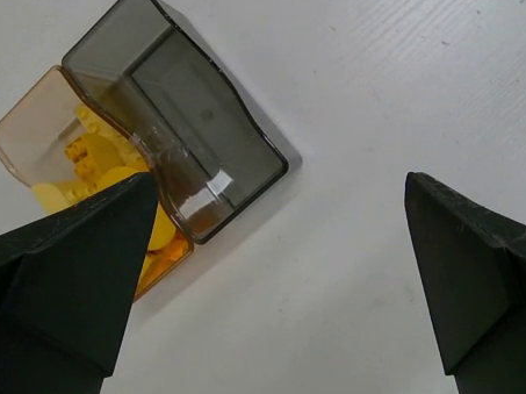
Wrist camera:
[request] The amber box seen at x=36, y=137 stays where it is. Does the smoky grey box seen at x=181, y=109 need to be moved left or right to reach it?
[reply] Left.
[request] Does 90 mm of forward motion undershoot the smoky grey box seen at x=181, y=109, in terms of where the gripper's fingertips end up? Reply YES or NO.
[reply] YES.
